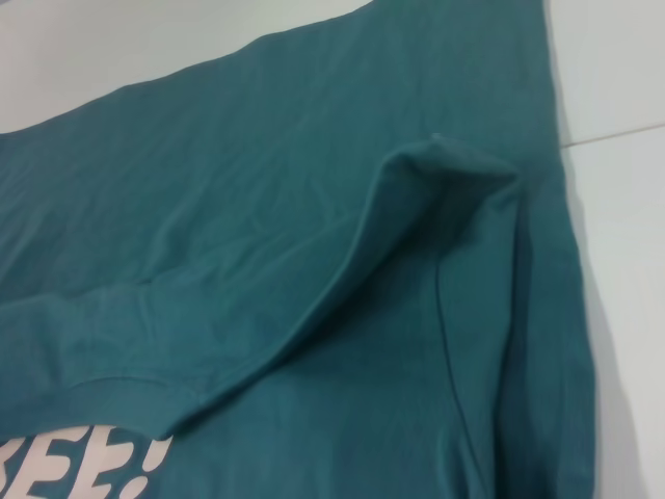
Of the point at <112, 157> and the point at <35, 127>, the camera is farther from the point at <35, 127>.
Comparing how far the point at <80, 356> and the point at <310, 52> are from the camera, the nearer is the point at <80, 356>.
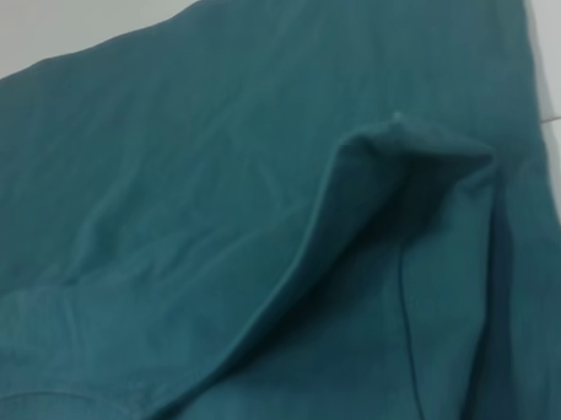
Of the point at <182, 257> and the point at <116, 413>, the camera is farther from the point at <182, 257>.
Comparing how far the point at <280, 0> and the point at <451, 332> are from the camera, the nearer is the point at <451, 332>.
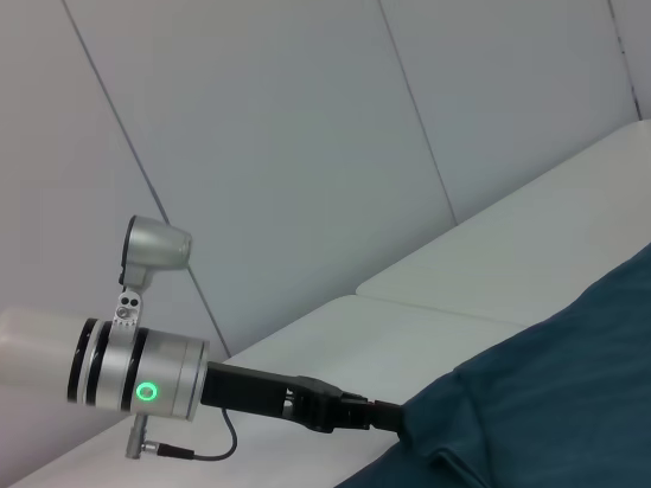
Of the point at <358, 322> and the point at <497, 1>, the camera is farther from the point at <497, 1>.
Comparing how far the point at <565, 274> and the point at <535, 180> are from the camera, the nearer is the point at <565, 274>.
